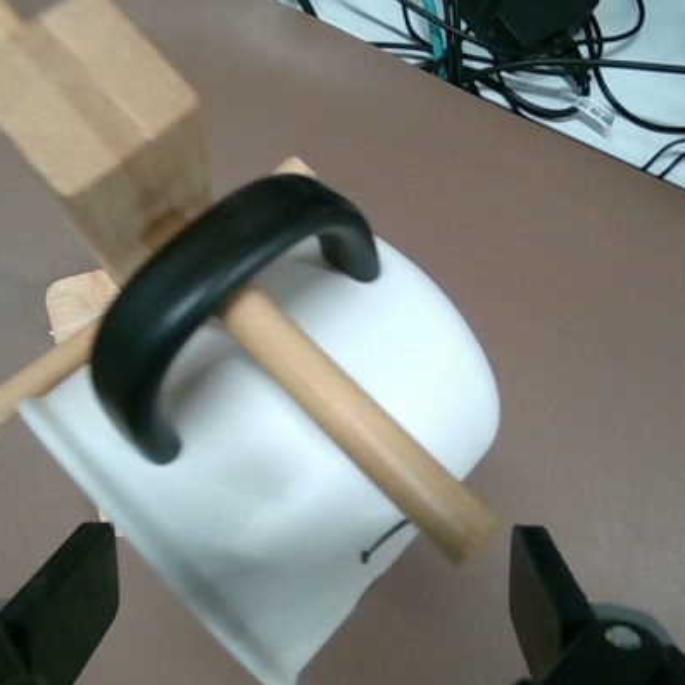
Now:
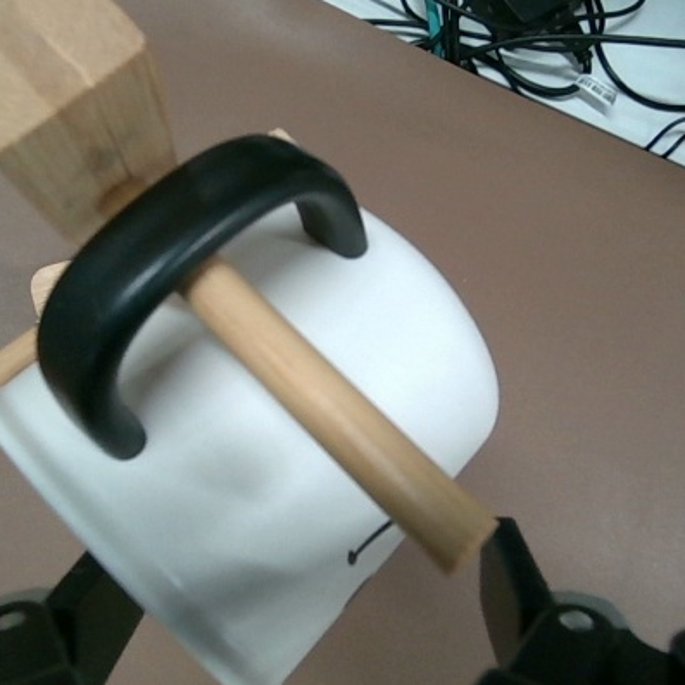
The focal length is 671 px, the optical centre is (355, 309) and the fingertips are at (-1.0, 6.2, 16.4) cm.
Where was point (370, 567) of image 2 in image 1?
[382, 565]
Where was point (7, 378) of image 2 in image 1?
[45, 389]
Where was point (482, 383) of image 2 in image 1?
[485, 396]
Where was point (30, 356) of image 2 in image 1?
[63, 368]
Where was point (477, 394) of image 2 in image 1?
[480, 406]
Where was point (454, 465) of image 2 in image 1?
[460, 471]
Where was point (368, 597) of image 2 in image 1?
[377, 593]
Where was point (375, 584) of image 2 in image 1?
[385, 580]
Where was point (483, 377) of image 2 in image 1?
[486, 390]
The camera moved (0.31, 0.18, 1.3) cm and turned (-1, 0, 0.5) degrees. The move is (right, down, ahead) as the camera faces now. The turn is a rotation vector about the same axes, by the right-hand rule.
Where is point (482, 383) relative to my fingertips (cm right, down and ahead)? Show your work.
Match in image 1: (485, 396)
Lens distortion: small
Without the rotation = (485, 396) rotated by (1, 0, -0.5) degrees = (485, 383)
Disparity in x = 485 − 482 = 3 px, too small to triangulate
Depth by eye ≈ 14.6 cm
Right of the camera = (x − centre x) × depth ÷ focal length = (482 − 355) × 14.6 ÷ 671 = 2.8 cm
Down from the camera = (y − centre y) × depth ÷ focal length = (383 − 309) × 14.6 ÷ 671 = 1.6 cm
Offset = (right, down, depth) − fingertips = (2.8, 1.6, 14.6) − (-1.0, 6.2, 16.4) = (3.8, -4.6, -1.8) cm
If I closed now, would that point be between the fingertips? no
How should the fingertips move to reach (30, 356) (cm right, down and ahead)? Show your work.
Match in image 1: (63, 368)
Lens distortion: small
Without the rotation = (63, 368) rotated by (1, 0, -0.5) degrees = (64, 359)
Disparity in x = 64 − 30 = 34 px
Pixels from centre = 64 − 355 = -291 px
Depth = (focal length × move right − pixels from centre × move ahead) ÷ disparity = (671 × 0.31 − (-291) × 1.3) ÷ 34 = (208.01 − (-378.3)) ÷ 34 = 586.31 ÷ 34 = 17.2 cm
Right of the camera = (x − centre x) × depth ÷ focal length = (30 − 355) × 17.2 ÷ 671 = -8.3 cm
Down from the camera = (y − centre y) × depth ÷ focal length = (356 − 309) × 17.2 ÷ 671 = 1.2 cm
Offset = (right, down, depth) − fingertips = (-8.3, 1.2, 17.2) − (-1.0, 6.2, 16.4) = (-7.3, -5.0, 0.8) cm
If I closed now, would that point be between the fingertips? no
